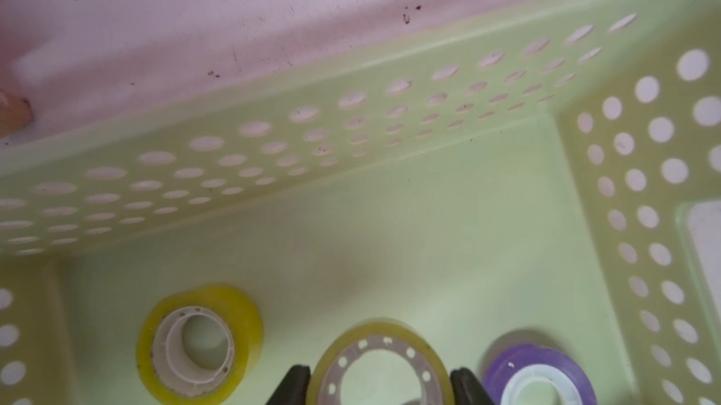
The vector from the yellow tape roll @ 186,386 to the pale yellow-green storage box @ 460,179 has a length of 157 millimetres.
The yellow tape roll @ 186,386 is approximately 48 millimetres in width.
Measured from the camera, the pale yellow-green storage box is 161 millimetres away.
